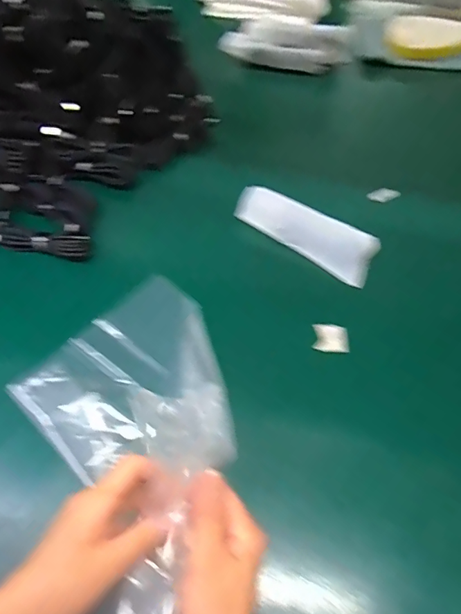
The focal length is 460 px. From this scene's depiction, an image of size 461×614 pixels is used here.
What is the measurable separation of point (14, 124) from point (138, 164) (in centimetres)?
14.5

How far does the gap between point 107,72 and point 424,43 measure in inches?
18.30

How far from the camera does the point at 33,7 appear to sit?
0.531m

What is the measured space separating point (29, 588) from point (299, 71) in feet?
2.326

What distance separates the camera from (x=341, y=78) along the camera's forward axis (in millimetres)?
706

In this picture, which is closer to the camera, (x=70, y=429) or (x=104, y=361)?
(x=70, y=429)

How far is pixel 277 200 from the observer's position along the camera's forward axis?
0.522m

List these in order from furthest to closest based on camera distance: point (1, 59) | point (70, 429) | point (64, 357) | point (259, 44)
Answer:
point (259, 44) → point (1, 59) → point (64, 357) → point (70, 429)

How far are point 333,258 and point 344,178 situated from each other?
0.226 metres

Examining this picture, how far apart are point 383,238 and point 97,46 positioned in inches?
17.46

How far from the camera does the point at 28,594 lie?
27.6 centimetres

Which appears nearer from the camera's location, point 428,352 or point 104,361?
point 104,361

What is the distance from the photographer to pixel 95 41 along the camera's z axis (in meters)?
0.568

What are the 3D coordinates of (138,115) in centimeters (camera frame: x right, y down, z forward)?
(-12.1, -25.2, 60.6)

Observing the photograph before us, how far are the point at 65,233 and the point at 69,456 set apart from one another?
0.801 ft

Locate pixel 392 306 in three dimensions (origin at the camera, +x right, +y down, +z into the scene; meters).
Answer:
(0.219, 0.000, 0.621)

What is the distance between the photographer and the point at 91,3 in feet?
1.888

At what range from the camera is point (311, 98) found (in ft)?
2.307

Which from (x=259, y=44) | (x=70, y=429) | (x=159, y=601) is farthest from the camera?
(x=259, y=44)

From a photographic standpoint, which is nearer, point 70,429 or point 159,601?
point 159,601

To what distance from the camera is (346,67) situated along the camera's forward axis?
703 millimetres

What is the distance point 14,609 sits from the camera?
27.3cm

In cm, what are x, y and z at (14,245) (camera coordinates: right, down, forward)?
(-24.4, -6.9, 52.2)
